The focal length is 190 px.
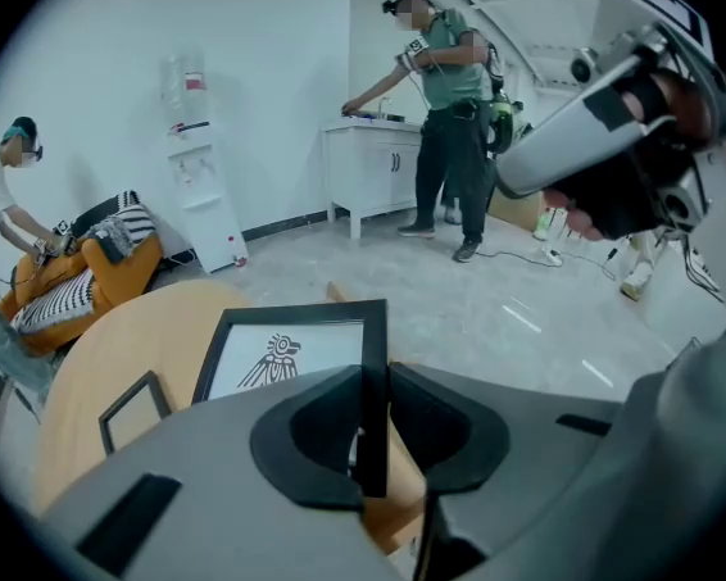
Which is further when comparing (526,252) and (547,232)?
(547,232)

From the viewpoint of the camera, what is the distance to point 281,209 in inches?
53.84

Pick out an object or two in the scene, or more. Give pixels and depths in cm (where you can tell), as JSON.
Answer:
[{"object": "white cabinet", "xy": [384, 168], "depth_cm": 114.0}, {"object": "orange sofa", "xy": [89, 278]}]

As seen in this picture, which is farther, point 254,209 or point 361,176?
point 254,209

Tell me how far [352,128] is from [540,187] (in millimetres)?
1215

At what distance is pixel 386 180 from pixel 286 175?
28.87 inches

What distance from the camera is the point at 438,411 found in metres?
0.069

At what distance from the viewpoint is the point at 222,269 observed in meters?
1.083

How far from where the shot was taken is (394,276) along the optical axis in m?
1.033

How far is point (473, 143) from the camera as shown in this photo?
2.644ft

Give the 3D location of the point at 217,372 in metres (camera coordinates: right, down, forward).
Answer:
(-0.117, 0.068, 0.133)

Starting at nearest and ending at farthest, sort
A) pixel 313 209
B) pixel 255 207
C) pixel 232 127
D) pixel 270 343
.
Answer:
1. pixel 270 343
2. pixel 232 127
3. pixel 255 207
4. pixel 313 209

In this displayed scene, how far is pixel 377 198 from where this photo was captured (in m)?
1.252

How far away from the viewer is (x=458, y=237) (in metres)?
1.395

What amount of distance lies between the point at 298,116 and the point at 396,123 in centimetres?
68.9

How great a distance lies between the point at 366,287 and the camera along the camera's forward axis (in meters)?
0.966

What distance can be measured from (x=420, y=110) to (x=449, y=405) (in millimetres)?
2475

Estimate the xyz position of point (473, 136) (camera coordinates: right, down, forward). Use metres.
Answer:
(0.613, -0.853, 0.786)
